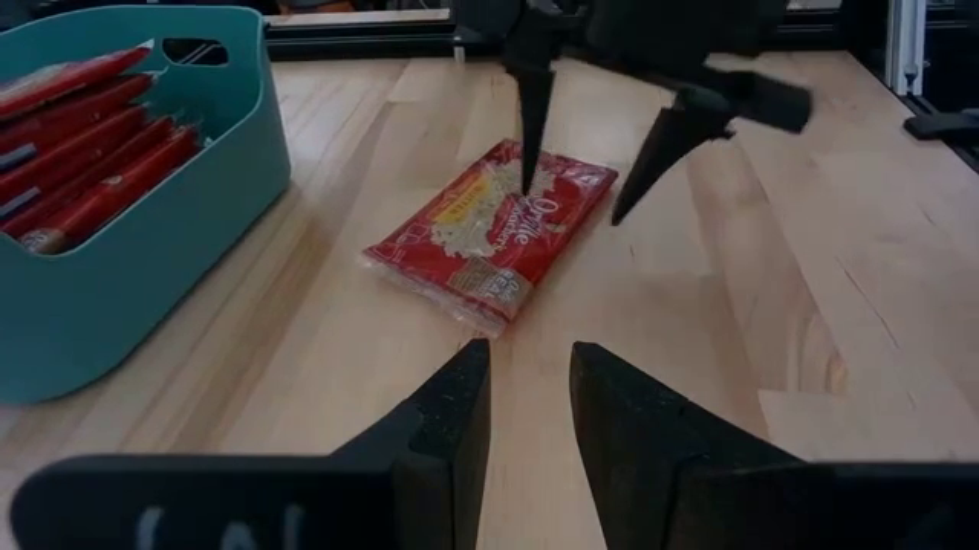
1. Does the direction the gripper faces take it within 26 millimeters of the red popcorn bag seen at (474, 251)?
no
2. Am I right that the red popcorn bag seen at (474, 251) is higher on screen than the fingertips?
yes
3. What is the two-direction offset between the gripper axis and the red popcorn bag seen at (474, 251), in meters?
0.022 meters left, then 0.032 meters down
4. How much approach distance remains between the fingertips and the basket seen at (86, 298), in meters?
around 0.120 meters
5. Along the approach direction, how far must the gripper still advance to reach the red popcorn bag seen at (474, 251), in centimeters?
around 19.5 centimeters
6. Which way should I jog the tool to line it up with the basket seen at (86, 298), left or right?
left
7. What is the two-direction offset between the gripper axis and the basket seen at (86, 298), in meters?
0.206 meters left, then 0.033 meters down
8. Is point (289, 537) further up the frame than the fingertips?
no
